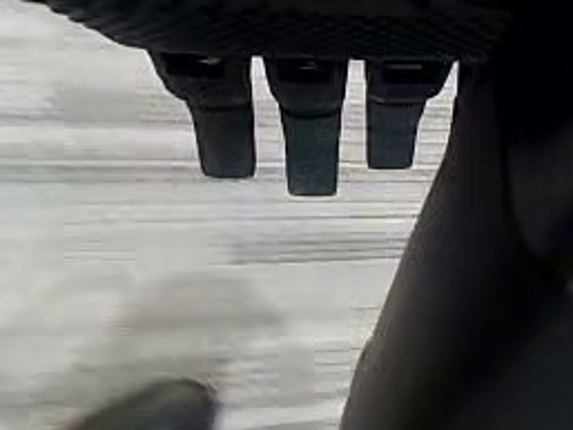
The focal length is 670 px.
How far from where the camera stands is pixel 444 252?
0.059 m

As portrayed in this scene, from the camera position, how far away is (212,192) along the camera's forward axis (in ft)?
1.984

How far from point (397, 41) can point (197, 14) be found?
0.070 ft

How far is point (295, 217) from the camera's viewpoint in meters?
0.611

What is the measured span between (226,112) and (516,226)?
0.095 metres

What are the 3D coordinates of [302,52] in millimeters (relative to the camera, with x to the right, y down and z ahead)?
(2, -20, 81)

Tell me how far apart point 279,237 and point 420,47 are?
0.536 m

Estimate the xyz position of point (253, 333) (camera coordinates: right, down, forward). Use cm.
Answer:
(-2.7, 10.1, 59.6)

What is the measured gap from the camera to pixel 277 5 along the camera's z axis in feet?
0.219

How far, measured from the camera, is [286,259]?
606 millimetres

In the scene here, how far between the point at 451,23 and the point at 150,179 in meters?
0.550

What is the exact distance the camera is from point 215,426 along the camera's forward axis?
0.584 metres

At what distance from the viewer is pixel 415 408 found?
64 millimetres

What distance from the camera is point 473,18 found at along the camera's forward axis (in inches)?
2.49

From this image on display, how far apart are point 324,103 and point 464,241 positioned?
87 mm

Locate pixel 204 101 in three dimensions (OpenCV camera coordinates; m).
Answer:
(-0.015, -0.022, 0.131)

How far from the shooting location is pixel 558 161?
0.049 metres
